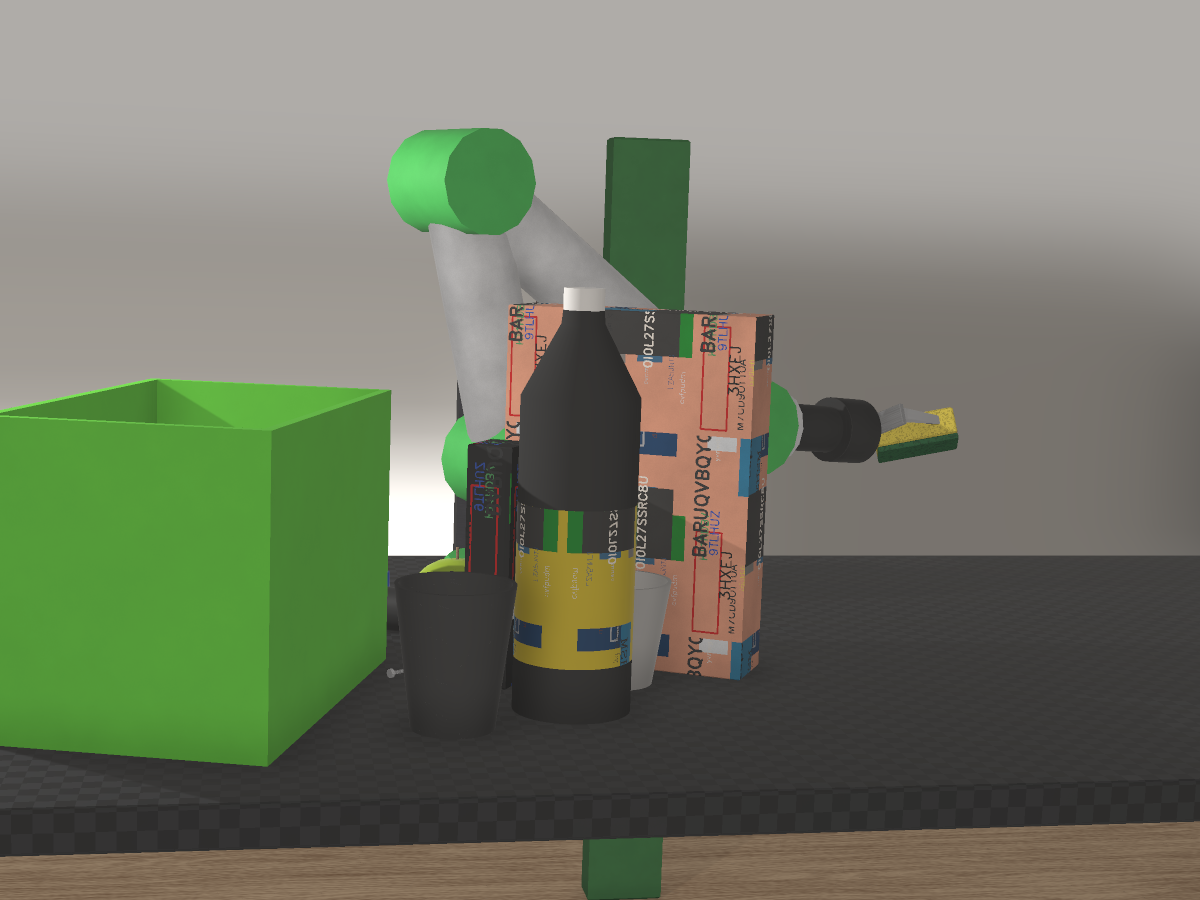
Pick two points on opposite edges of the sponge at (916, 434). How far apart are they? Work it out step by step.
Physical size ~ 8.5 cm
Edge pixels: (880, 441), (956, 427)
Size in the image = sqrt((956 - 880)**2 + (441 - 427)**2) = 77 px
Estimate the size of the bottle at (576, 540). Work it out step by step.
Physical size ~ 31.3 cm
Edge pixels: (571, 723), (584, 287)
Size in the image = sqrt((584 - 571)**2 + (723 - 287)**2) = 436 px
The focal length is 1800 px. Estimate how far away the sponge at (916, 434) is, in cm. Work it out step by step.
Distance = focal length * physical size / size in the image = 1800 * 8.5 / 77 = 198.7 cm
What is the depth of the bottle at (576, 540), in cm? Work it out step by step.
Distance = focal length * physical size / size in the image = 1800 * 31.3 / 436 = 129.2 cm
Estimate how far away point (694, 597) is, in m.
1.440
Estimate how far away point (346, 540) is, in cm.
133.1
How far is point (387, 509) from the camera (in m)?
1.446
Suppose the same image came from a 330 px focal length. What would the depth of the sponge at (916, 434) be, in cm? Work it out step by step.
Distance = focal length * physical size / size in the image = 330 * 8.5 / 77 = 36.4 cm
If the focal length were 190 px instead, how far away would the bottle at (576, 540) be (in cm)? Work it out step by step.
Distance = focal length * physical size / size in the image = 190 * 31.3 / 436 = 13.6 cm
